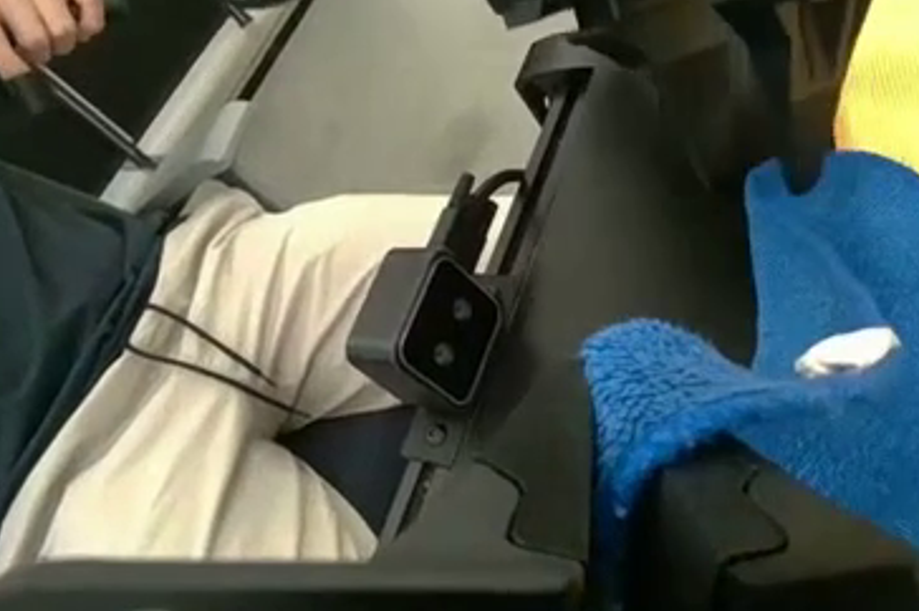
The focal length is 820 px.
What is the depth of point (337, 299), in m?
0.746
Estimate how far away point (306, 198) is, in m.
1.757
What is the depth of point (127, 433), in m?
0.724
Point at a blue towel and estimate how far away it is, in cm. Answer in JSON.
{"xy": [672, 395], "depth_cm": 8.8}
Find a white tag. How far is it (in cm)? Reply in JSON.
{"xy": [849, 354], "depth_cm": 23.7}
